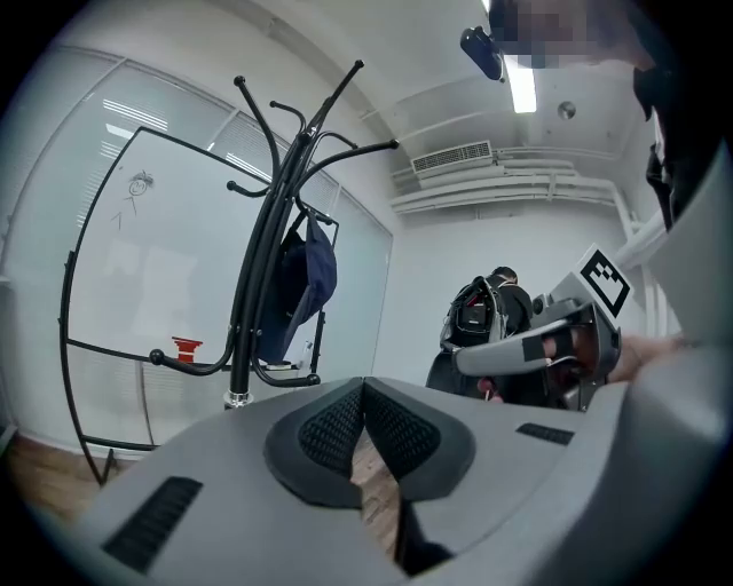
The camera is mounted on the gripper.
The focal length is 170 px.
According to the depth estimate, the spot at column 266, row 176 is 100 cm from the camera.
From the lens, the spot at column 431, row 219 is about 226 cm away.
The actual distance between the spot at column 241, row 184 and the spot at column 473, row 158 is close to 206 cm.
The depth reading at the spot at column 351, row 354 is 175 cm.
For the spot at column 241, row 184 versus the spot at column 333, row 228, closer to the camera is the spot at column 241, row 184.
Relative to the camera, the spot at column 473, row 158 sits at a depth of 135 cm.
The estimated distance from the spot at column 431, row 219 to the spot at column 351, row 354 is 208 cm.
